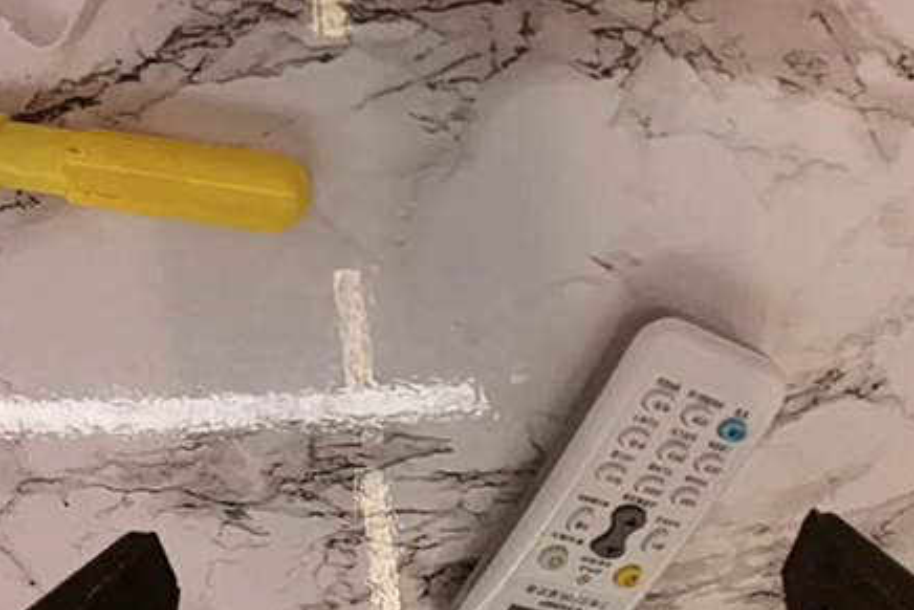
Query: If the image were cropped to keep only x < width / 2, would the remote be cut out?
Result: yes
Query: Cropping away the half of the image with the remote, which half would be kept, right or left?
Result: left
